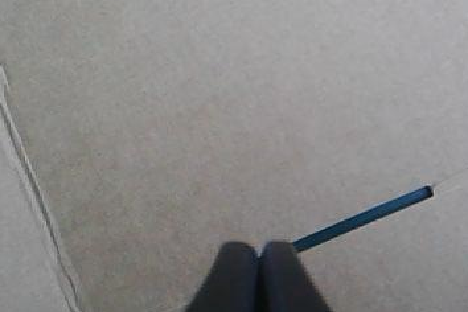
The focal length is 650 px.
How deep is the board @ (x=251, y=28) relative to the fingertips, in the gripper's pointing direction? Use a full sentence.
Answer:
The axial distance from the jaws to the board @ (x=251, y=28) is 10.6 centimeters.
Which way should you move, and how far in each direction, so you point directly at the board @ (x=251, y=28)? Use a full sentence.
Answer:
Getting the TCP in line with the board @ (x=251, y=28) takes 0.1 centimeters to the left and 2.5 centimeters up.
